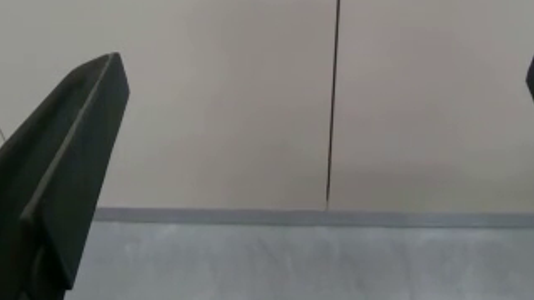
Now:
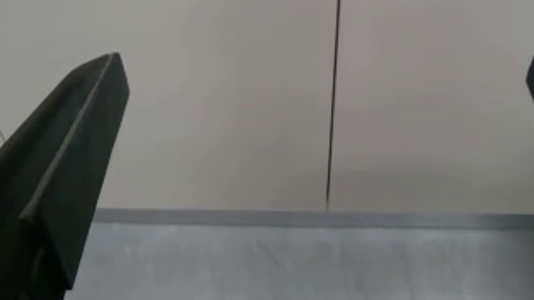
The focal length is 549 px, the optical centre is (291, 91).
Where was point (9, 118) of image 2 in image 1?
[9, 118]
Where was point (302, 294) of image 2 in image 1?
[302, 293]
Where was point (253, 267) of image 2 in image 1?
[253, 266]
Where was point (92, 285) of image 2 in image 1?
[93, 284]
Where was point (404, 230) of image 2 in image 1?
[404, 229]
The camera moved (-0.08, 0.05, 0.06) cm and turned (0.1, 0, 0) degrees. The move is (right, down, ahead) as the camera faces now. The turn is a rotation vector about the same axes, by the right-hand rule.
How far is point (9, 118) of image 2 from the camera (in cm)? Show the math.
In image 1: (9, 118)
Lens distortion: small
Corrected for the turn = (9, 118) rotated by (-0.1, 0, 0) degrees = (9, 119)
Disparity in y = 119 - 118 = 1 px, too small to triangulate
Depth by eye ≈ 61.0 cm
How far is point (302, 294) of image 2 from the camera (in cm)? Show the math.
In image 1: (302, 293)
Lens distortion: small
Corrected for the turn = (302, 293) rotated by (-0.1, 0, 0) degrees = (302, 294)
Disparity in x = 302 - 302 = 0 px, too small to triangulate
Depth by eye ≈ 76.3 cm
